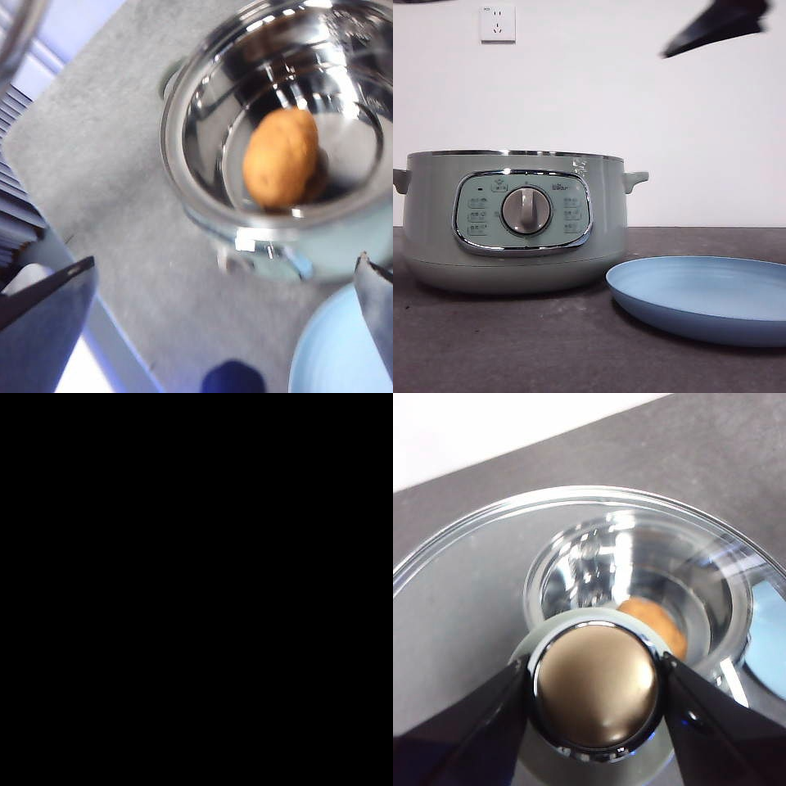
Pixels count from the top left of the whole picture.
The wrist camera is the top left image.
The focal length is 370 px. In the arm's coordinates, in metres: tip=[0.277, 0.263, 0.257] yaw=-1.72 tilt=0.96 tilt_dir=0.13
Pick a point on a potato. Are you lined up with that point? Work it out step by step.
Potato: pixel (281, 158)
Going straight down, the gripper lands at: (322, 353)
Error right in the picture ≈ -0.003 m
Error up in the picture ≈ 0.141 m
Picture right, in the arm's axes = (cos(yaw), sin(yaw)) = (cos(-1.72), sin(-1.72)) = (-0.149, -0.989)
Picture up, in the arm's axes = (-sin(yaw), cos(yaw)) = (0.989, -0.149)
Move = error right × picture right + error up × picture up = -0.003 × (-0.149, -0.989) + 0.141 × (0.989, -0.149) = (0.140, -0.018) m
New position = tip + move = (0.277, 0.263) + (0.140, -0.018) = (0.417, 0.245) m
Length of the move = √(0.140² + (-0.018)²) = 0.141 m
Lined up (within 0.02 m)? 0.141 ≥ 0.02, so no
